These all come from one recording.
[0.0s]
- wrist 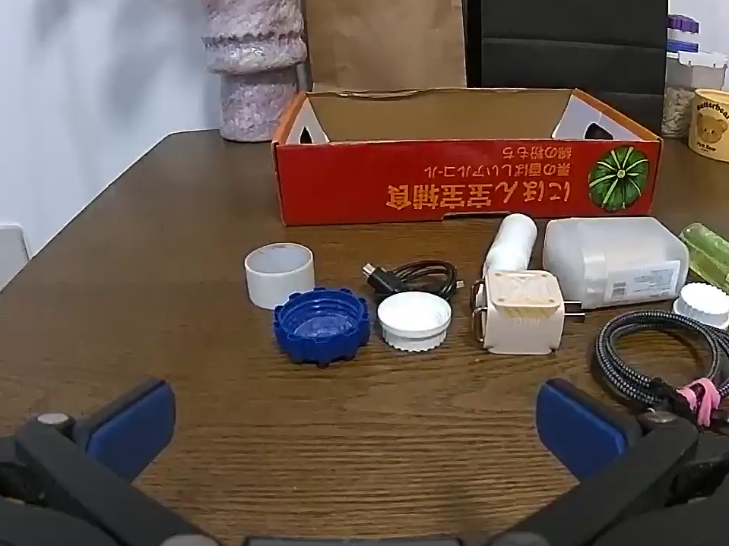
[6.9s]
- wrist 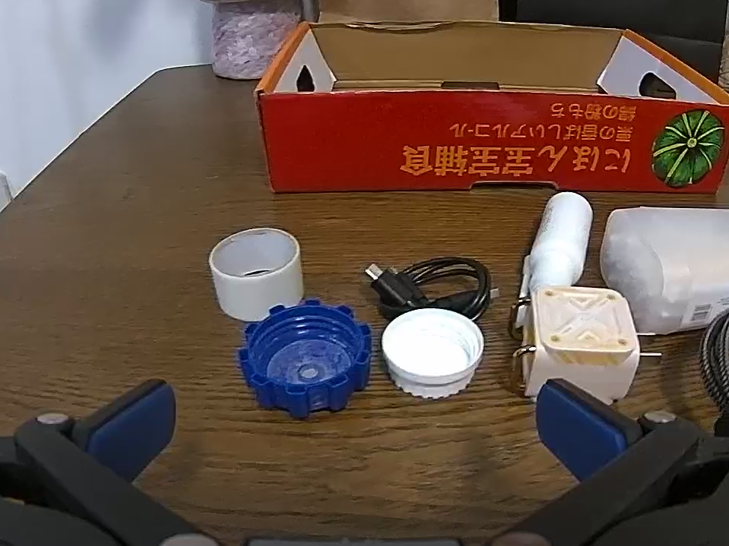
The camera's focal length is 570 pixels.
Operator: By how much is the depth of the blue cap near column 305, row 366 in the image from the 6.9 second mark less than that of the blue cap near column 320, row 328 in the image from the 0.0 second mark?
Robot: 3.2 inches
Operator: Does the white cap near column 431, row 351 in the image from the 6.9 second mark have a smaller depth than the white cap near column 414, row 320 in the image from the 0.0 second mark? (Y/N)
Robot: Y
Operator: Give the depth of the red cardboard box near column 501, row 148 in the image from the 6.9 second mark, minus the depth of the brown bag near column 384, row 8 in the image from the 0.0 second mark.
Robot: -13.0 inches
